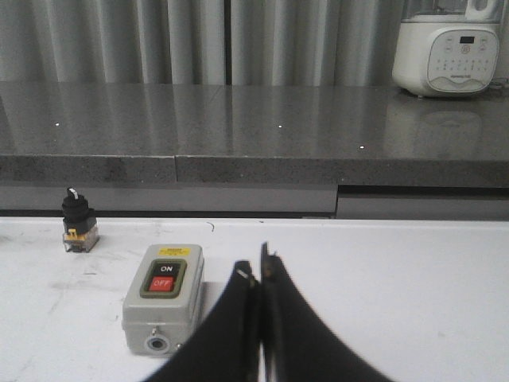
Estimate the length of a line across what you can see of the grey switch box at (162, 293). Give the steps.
True size ≈ 10.8 cm
Endpoints: (159, 357), (165, 244)
Size in the image = √((165 − 159)² + (357 − 244)²) = 113 px
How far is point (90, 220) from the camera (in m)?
0.476
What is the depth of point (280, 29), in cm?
103.6
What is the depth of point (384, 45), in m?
1.075
